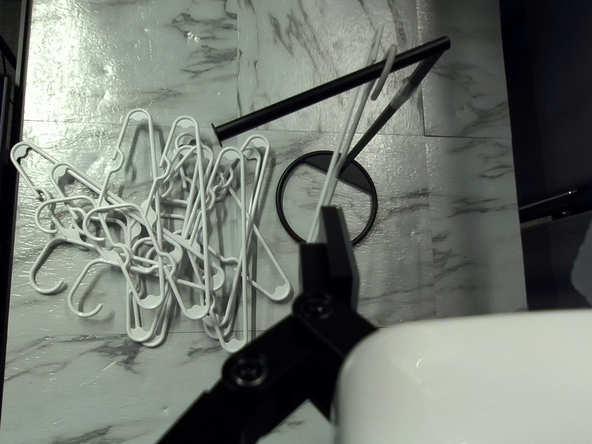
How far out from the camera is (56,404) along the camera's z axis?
56.9cm

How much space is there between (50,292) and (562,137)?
87.7 centimetres

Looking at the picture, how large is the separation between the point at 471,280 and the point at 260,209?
0.354 m

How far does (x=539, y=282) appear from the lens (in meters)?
0.844

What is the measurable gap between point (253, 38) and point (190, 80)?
4.98 inches

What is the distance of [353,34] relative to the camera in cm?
74.3

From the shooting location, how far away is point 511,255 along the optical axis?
724mm

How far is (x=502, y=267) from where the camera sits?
71.7 cm

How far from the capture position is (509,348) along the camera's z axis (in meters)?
0.072

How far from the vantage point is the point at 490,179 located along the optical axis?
0.740m

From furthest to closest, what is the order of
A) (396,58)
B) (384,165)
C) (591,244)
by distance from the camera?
(384,165) > (396,58) > (591,244)

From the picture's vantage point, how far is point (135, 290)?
1.990 feet

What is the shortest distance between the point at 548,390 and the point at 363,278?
615 mm

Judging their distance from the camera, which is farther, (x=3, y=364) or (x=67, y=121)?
(x=67, y=121)

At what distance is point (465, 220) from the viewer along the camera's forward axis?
28.36 inches

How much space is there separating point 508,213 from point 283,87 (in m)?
0.423

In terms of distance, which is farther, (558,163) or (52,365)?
(558,163)

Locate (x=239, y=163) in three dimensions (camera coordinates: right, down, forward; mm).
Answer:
(-87, -90, 668)

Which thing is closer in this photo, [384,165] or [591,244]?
[591,244]

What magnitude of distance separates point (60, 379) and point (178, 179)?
318mm

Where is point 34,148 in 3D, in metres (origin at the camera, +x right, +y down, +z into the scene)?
(-0.372, -0.105, 0.610)

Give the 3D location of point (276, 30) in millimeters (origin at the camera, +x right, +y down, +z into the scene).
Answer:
(-32, -314, 719)

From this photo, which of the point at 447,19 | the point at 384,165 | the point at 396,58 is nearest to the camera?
the point at 396,58
